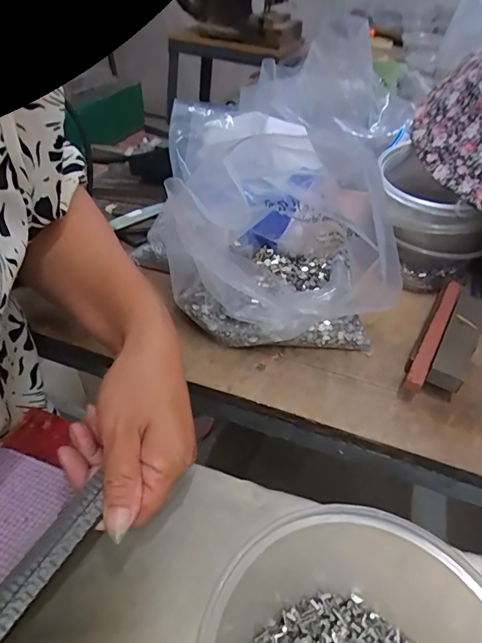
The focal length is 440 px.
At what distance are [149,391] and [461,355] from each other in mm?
244

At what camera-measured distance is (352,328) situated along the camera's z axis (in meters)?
0.376

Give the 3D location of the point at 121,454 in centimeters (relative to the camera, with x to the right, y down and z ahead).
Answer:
(-6.5, 7.3, 24.3)

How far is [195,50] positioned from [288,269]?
53.28 inches

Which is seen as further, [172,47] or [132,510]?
[172,47]

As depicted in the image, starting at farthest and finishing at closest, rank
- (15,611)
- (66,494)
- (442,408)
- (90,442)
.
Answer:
(442,408), (66,494), (90,442), (15,611)

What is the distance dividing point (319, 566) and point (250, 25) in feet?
5.054

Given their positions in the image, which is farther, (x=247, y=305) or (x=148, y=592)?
(x=247, y=305)

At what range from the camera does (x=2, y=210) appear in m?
0.252

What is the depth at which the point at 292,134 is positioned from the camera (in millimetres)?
416

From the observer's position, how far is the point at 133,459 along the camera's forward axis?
0.800 ft

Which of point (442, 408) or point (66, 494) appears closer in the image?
point (66, 494)

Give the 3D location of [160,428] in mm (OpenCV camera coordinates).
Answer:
(-44, 59, 246)

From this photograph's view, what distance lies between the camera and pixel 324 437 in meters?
0.333

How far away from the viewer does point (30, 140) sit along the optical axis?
264mm

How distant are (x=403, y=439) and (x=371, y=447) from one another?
0.91 inches

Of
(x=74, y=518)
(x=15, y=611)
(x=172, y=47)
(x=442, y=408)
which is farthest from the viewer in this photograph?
(x=172, y=47)

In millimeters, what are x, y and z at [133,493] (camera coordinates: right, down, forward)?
(-58, 93, 242)

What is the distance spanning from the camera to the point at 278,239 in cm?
41.5

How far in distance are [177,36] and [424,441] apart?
1594mm

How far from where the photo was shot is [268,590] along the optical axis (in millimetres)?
261

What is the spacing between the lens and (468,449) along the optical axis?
311 mm

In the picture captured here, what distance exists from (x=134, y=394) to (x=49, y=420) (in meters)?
0.137
